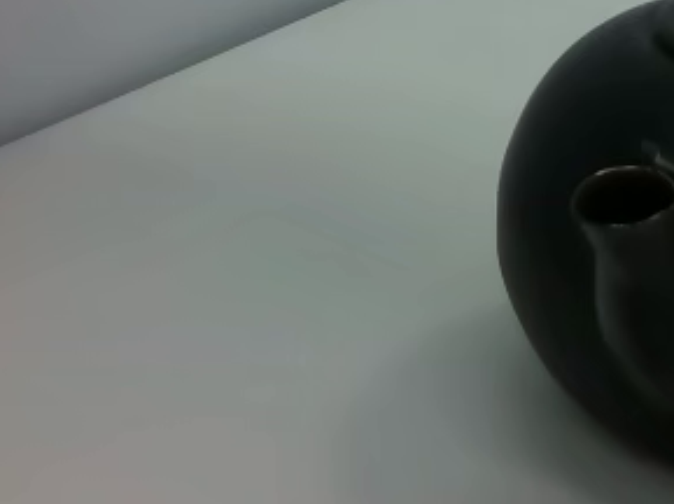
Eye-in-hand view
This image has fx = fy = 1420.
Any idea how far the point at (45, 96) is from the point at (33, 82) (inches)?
0.3
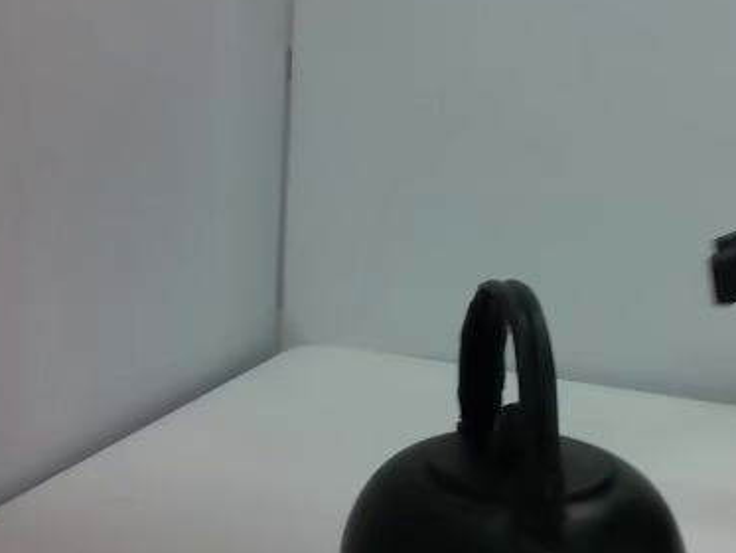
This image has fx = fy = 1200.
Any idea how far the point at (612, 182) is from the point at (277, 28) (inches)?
10.4
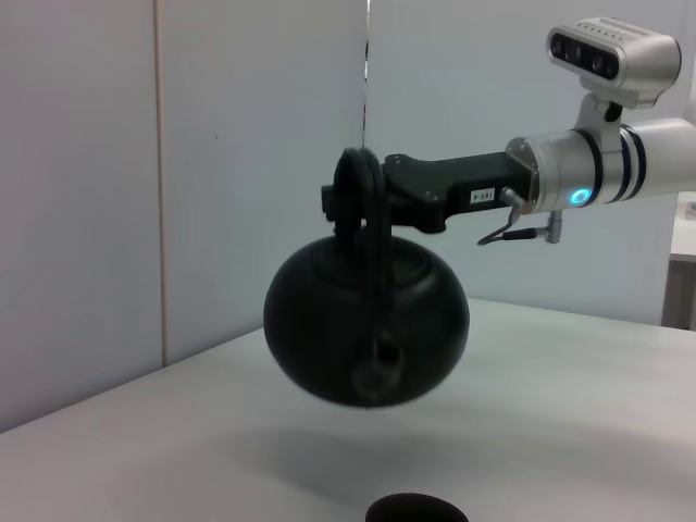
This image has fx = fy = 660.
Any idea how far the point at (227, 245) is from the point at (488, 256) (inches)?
14.7
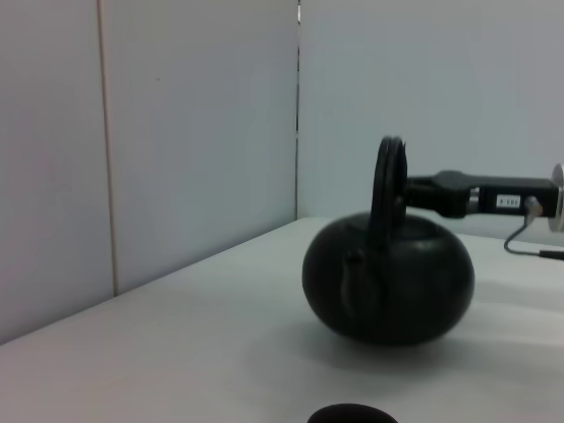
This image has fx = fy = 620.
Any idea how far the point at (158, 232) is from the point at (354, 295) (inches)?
12.1
